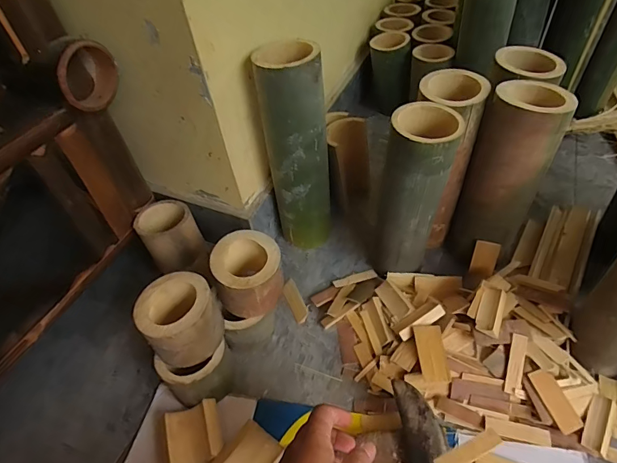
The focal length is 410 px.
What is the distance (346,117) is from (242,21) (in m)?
0.23

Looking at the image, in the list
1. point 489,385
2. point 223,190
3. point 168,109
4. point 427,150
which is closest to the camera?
point 427,150

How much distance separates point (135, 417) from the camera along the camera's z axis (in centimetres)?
55.7

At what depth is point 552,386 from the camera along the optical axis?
0.51m

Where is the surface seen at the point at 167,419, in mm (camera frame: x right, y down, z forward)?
(-176, 235, 517)

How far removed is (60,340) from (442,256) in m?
0.63

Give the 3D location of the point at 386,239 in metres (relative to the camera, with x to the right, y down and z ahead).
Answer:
(0.114, 0.012, 0.597)

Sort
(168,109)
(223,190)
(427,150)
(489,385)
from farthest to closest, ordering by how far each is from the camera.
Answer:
(223,190) → (168,109) → (489,385) → (427,150)

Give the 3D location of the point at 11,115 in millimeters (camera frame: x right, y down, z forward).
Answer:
(-422, -165, 589)

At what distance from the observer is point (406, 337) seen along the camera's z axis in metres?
0.56

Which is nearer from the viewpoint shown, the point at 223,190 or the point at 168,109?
the point at 168,109

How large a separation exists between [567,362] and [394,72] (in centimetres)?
65.9

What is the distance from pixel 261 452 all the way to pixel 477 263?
410mm

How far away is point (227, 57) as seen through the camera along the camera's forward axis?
1.749 ft

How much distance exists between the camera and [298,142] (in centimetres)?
58.0

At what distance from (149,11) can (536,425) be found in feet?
2.18

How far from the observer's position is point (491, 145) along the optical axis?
531 mm

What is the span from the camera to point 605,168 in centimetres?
80.5

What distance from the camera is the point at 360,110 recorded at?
1.03m

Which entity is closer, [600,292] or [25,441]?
[600,292]

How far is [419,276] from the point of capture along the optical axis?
65.1 centimetres

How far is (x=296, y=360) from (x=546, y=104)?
0.47 m

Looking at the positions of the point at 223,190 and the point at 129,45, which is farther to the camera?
the point at 223,190
